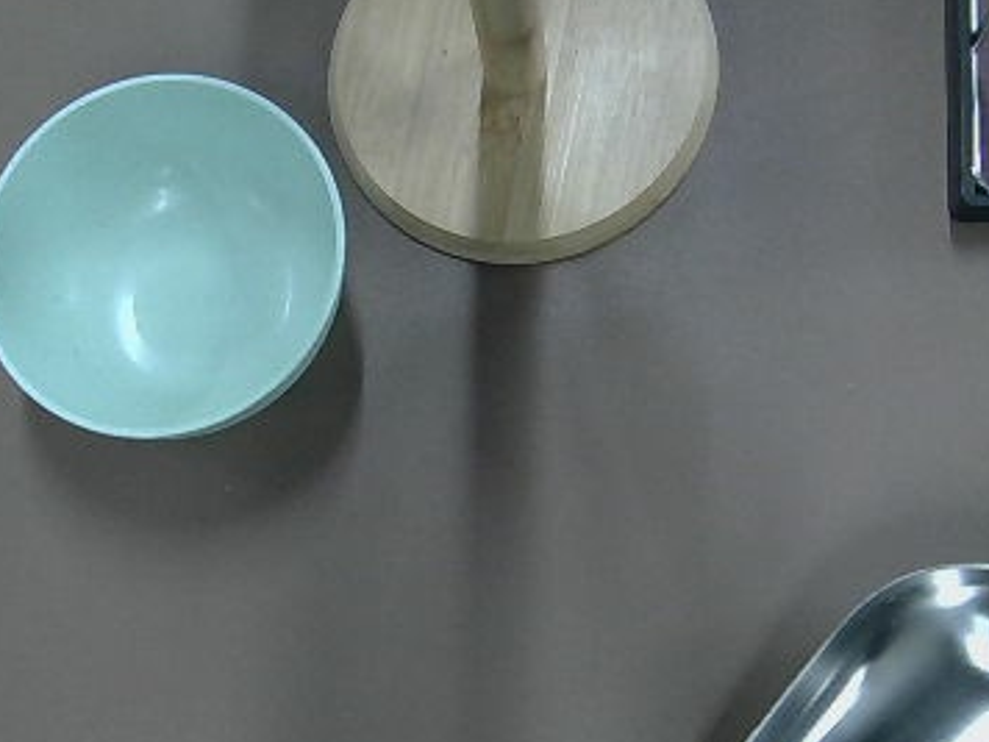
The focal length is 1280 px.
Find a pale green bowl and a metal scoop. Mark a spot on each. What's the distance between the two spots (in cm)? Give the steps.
Pale green bowl: pixel (162, 226), depth ≈ 50.2 cm
Metal scoop: pixel (954, 740), depth ≈ 42.7 cm
Offset in the image plane ≈ 33.6 cm
Depth offset = 50.2 − 42.7 = 7.5 cm
Total distance = √(offset in the image plane² + depth offset²) = √(33.6² + 7.5²) = 34.4 cm
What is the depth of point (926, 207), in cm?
47.8
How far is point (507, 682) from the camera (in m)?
0.470
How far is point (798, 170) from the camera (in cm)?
48.6
